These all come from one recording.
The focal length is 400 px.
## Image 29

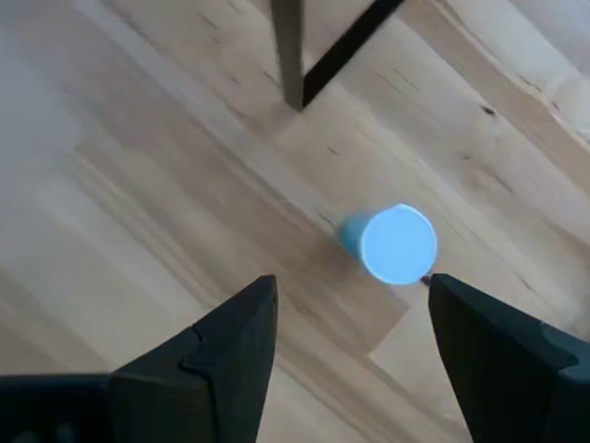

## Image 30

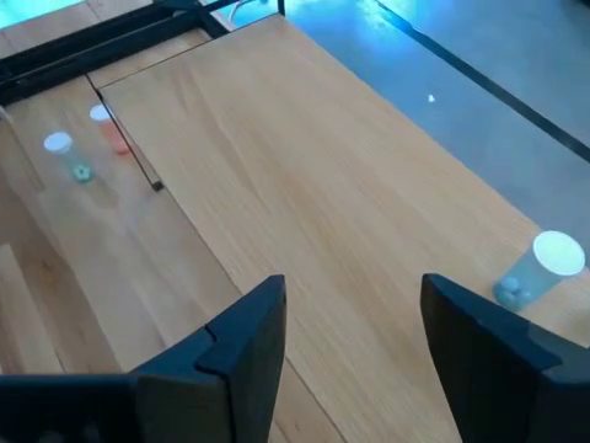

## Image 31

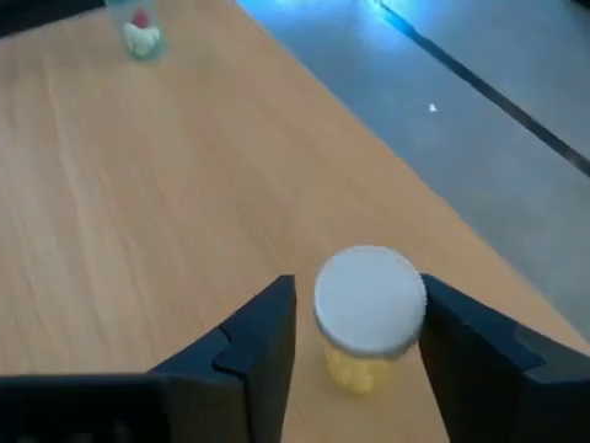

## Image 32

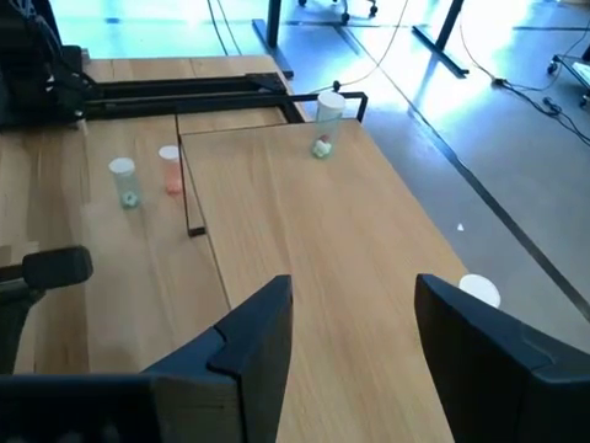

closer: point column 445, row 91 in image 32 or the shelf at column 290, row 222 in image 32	The shelf at column 290, row 222 in image 32.
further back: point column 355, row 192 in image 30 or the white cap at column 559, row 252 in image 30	Point column 355, row 192 in image 30.
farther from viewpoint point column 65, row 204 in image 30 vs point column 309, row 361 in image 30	Point column 65, row 204 in image 30.
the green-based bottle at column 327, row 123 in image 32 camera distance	382 mm.
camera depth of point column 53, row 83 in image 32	578 mm.
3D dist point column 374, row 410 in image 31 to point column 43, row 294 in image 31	130 mm.
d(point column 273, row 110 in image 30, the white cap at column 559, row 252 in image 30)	241 mm.
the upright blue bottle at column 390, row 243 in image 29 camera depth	129 mm.
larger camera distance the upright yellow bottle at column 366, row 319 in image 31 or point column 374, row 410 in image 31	Point column 374, row 410 in image 31.
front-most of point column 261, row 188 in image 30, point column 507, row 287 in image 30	Point column 507, row 287 in image 30.
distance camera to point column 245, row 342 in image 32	69 mm.
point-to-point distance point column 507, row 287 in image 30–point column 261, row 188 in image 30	182 mm.
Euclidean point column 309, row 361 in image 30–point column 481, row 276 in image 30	127 mm.
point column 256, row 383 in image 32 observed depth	69 mm.
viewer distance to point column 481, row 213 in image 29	194 mm.
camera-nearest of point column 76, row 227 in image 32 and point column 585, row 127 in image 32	Point column 76, row 227 in image 32.
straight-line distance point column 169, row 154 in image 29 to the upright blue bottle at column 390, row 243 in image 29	116 mm.
